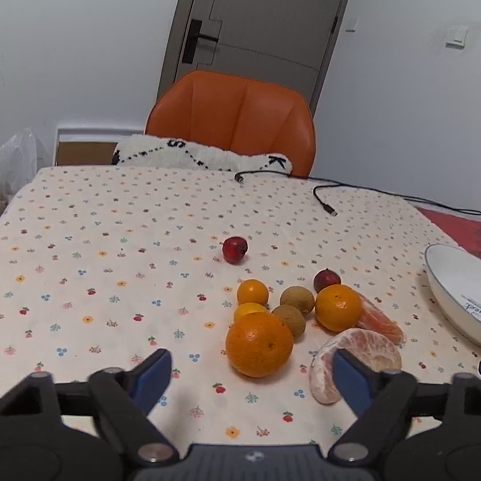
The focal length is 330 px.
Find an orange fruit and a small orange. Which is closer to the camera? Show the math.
Orange fruit: at (257, 343), depth: about 19.7 cm
Small orange: at (250, 290), depth: about 25.8 cm
Compare the depths: 19.7 < 25.8
Closer to the camera: orange fruit
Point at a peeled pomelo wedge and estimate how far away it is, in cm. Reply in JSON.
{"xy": [370, 347], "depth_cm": 23.8}
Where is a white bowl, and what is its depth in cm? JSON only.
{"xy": [479, 301], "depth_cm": 37.7}
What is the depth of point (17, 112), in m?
1.180
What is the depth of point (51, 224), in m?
0.298
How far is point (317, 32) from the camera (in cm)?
145.1
